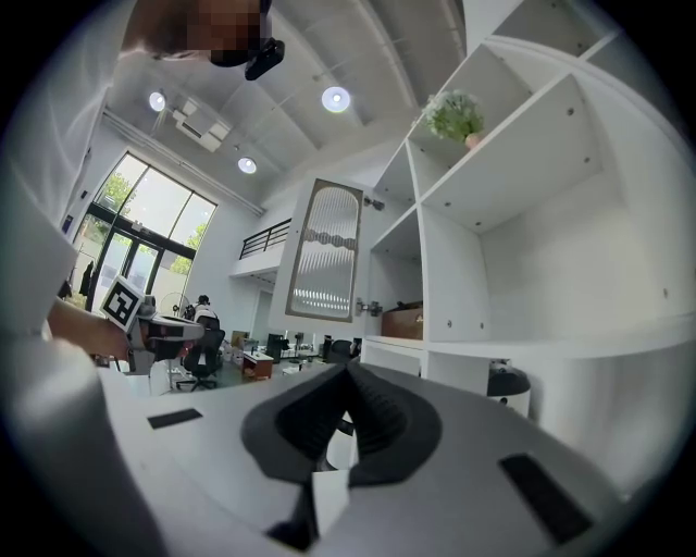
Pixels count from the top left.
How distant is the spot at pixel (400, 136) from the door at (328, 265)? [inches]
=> roughly 147.9 in
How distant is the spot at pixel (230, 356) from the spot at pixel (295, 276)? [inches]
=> roughly 204.3 in
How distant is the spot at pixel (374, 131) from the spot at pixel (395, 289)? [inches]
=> roughly 165.4 in
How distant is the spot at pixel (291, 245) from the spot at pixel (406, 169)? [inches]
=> roughly 20.7 in
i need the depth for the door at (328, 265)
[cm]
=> roughly 53.8 cm
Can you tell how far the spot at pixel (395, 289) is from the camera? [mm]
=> roughly 591 mm
